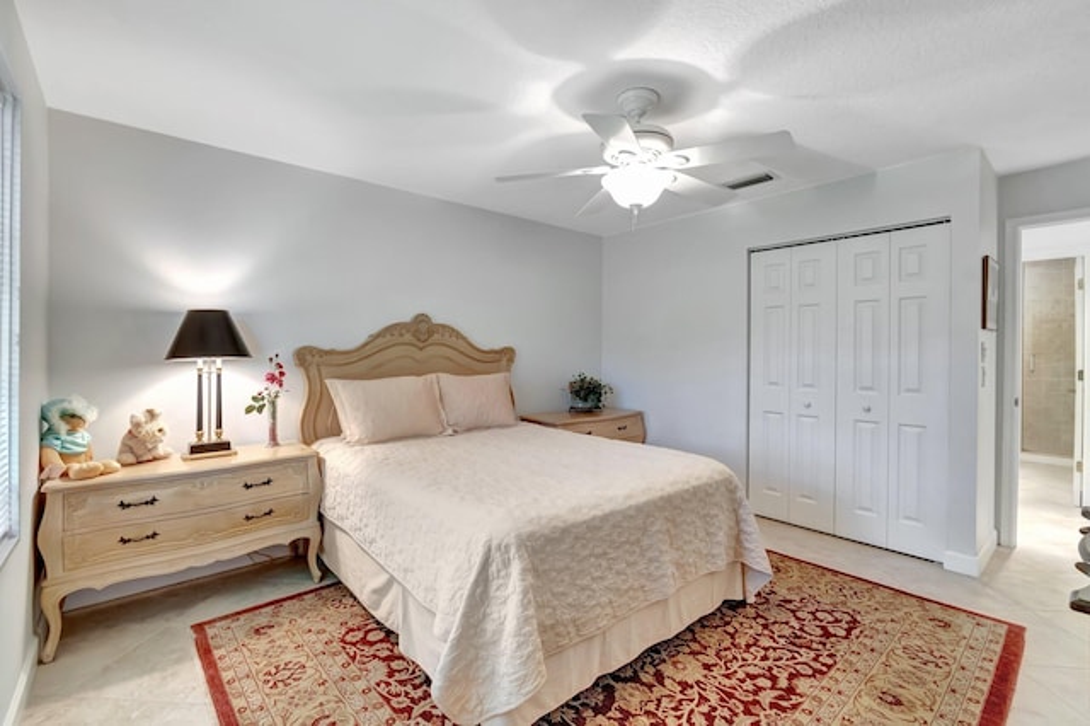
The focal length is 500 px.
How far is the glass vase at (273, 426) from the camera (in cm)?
288.9
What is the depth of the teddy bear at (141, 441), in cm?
242.0
